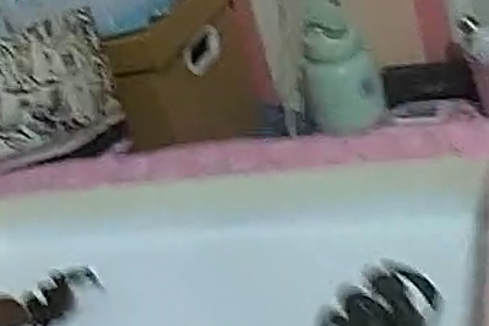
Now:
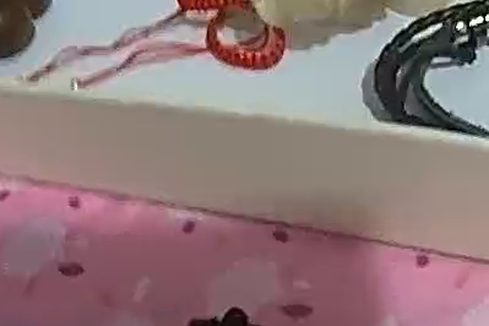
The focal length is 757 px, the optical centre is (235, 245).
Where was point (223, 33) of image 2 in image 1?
out of view
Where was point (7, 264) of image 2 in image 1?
out of view
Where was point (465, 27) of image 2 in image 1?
out of view
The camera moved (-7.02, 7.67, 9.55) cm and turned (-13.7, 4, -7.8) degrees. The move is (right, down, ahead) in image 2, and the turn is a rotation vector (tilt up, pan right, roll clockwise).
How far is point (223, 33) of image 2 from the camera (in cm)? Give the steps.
Match in image 1: out of view, so can't triangulate
Depth ≈ 20.9 cm
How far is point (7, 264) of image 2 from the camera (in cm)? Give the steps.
Match in image 1: out of view, so can't triangulate
Depth ≈ 16.8 cm
